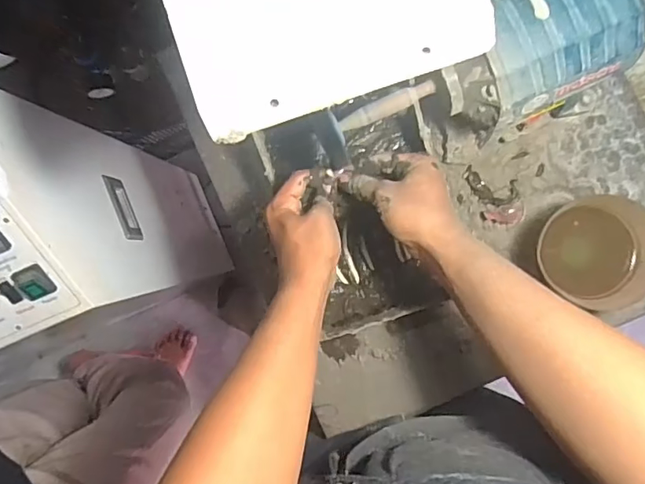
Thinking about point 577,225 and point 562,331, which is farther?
point 577,225

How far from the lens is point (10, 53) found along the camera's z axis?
577mm

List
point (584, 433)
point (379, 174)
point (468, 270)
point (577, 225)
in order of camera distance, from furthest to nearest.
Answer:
point (577, 225) → point (379, 174) → point (468, 270) → point (584, 433)

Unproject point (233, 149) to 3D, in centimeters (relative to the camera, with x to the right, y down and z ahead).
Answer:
(-11.2, -11.8, 63.8)

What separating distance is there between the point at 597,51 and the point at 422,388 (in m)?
0.423

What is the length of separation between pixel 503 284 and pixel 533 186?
0.831 ft

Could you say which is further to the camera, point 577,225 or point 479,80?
point 577,225

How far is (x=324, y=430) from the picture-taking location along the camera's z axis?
2.080 ft

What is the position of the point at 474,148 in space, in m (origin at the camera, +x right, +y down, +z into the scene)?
(0.180, -0.113, 0.610)

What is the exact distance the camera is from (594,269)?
1.911 feet

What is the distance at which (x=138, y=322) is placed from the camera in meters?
1.331

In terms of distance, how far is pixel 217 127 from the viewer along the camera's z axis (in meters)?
0.324

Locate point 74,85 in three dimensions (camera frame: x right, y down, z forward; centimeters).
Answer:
(-32.8, -20.8, 65.5)

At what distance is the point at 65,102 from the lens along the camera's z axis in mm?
660

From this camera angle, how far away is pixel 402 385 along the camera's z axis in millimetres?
632

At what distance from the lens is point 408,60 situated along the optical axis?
32.3cm

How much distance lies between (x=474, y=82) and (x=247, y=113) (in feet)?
0.806

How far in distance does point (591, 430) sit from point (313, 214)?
0.913ft

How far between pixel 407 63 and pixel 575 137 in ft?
1.288

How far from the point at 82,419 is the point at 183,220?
1.778 feet

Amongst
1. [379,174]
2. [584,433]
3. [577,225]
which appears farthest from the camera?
[577,225]

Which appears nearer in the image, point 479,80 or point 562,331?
point 562,331

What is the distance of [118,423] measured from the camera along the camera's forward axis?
0.812 m
